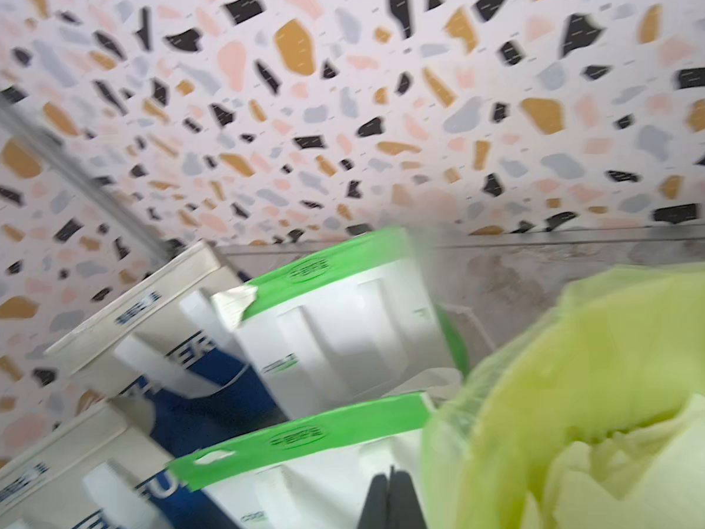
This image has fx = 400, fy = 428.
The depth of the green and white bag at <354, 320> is 38.2 centimeters.
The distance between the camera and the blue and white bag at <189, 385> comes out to 47.6 centimeters.
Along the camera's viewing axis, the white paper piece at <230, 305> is 36.7 centimeters out.
